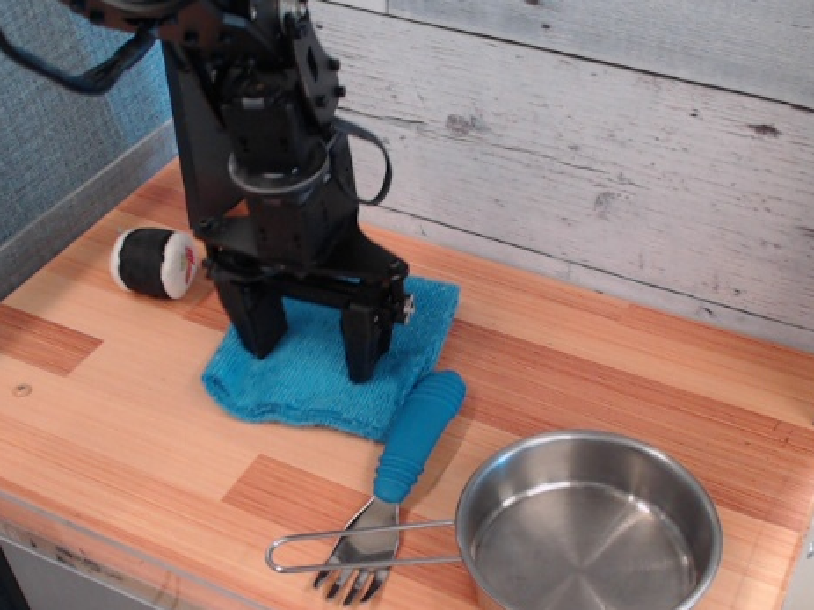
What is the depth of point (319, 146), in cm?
43.5
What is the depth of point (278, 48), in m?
0.37
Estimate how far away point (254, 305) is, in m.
0.49
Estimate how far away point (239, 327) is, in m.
0.50
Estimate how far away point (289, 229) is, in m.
0.44
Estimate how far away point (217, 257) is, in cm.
48.9
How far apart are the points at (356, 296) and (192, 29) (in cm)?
14.5
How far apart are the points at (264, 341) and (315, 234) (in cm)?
8.3
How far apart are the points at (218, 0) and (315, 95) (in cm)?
8.9
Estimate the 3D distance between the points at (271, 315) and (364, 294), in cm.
7.1
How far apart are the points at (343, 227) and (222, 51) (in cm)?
11.4
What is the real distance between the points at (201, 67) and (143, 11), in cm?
8.9
